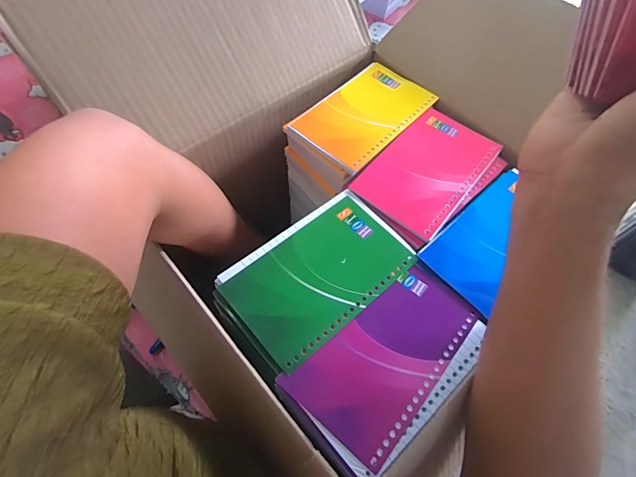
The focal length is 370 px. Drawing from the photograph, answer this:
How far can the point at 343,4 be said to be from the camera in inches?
14.82

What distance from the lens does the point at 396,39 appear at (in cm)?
38.8

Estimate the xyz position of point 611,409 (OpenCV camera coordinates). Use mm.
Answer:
(1059, 616, 1336)

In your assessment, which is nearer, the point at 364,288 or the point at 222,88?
the point at 364,288

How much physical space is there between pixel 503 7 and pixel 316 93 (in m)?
0.203

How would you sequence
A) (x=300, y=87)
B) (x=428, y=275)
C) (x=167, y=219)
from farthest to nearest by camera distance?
(x=300, y=87), (x=428, y=275), (x=167, y=219)

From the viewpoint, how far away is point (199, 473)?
216 mm

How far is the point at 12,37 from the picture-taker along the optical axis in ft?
0.831

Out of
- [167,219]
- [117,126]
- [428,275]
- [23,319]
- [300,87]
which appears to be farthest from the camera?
[300,87]

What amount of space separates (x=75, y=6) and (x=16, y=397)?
281 mm

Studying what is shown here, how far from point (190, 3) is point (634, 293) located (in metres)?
1.968

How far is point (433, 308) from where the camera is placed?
0.877ft

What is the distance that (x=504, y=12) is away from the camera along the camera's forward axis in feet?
1.205

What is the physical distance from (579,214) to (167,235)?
0.819ft

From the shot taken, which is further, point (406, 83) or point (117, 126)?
point (406, 83)

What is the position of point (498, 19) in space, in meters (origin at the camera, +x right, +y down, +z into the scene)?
(0.181, -0.219, 0.370)

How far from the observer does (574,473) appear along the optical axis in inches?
8.45

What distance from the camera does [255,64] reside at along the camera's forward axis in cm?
34.1

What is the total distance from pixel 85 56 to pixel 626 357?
1855 mm

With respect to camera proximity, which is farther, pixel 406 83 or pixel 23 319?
pixel 406 83

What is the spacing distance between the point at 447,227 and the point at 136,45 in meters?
0.287

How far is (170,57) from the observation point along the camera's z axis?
307 millimetres

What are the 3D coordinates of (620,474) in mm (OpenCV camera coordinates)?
(1016, 791, 1243)
